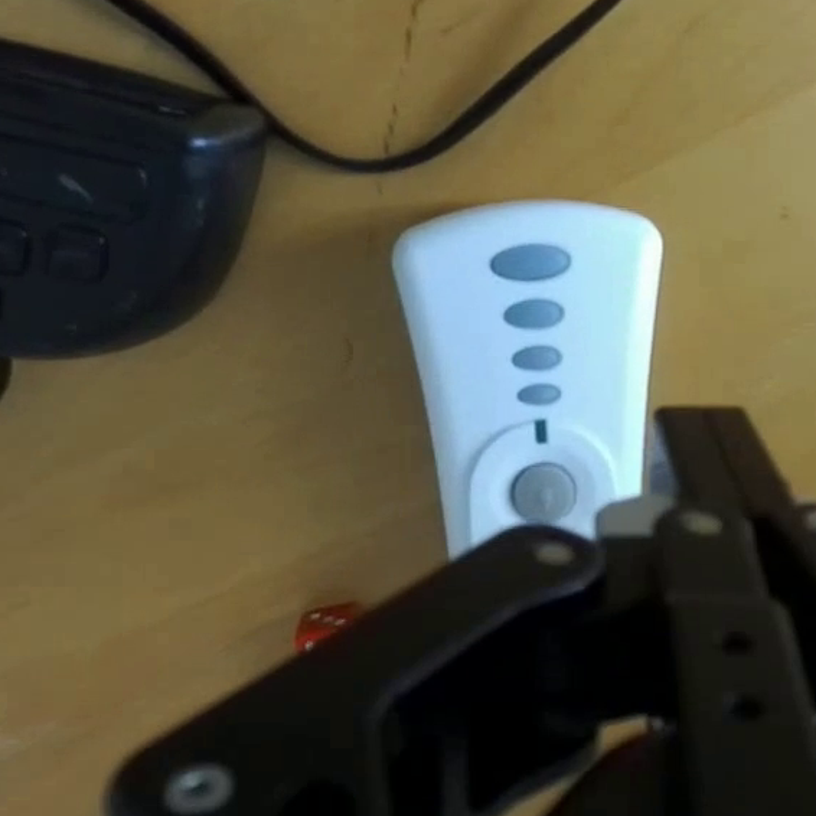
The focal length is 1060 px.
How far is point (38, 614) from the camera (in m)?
0.28
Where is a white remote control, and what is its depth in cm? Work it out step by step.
Location: (526, 276)
Endpoints: (423, 389), (648, 355)
Apparent size = √((648 - 423)² + (389 - 355)²) = 228 px
Physical size ≈ 5.2 cm
Depth = focal length · physical size / apparent size = 1060 · 5.2 / 228 = 24.2 cm
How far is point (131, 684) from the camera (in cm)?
28.1
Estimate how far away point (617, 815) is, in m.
0.09
